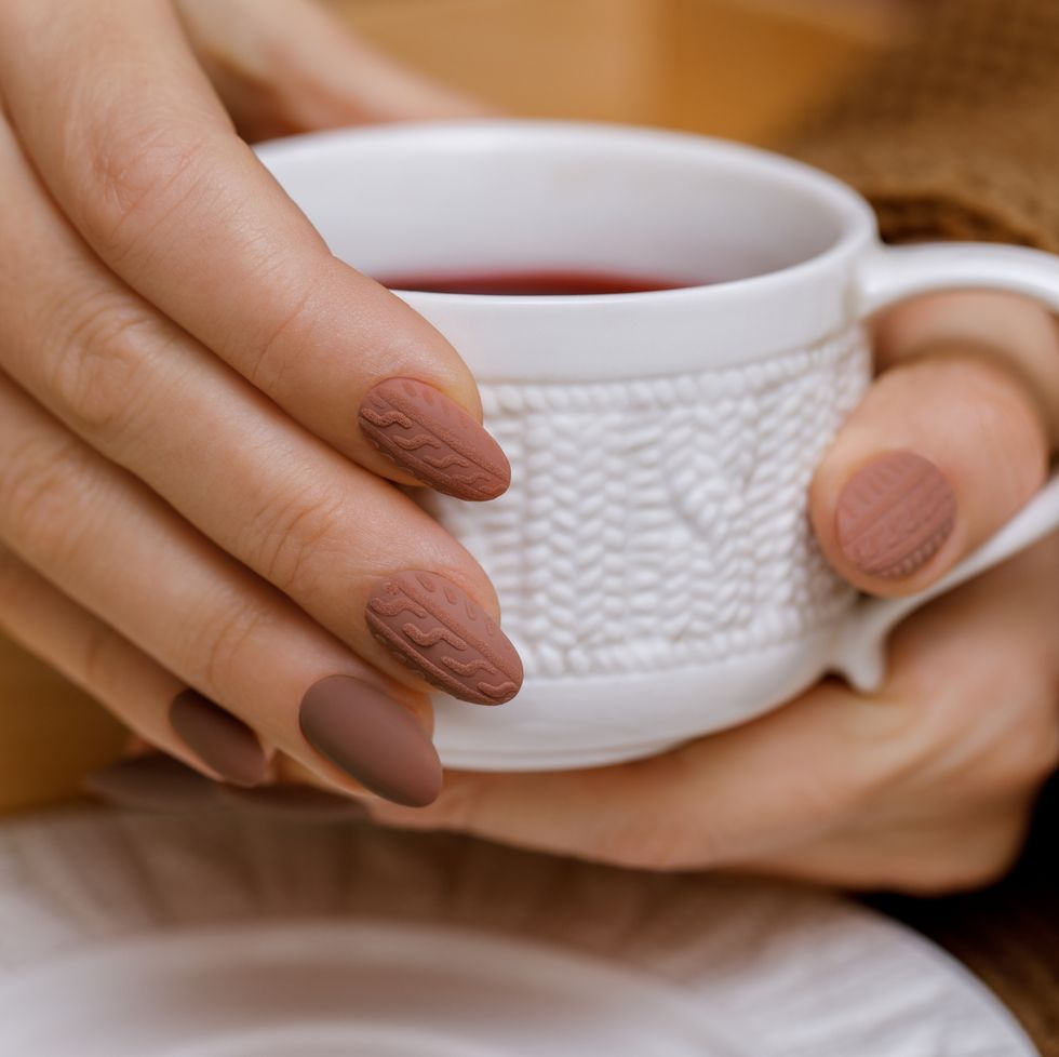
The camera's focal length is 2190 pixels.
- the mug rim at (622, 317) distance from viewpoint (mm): 277
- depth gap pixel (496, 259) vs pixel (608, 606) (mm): 75
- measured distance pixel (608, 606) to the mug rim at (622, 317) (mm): 39
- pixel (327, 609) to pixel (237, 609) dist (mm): 18
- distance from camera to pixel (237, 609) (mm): 296
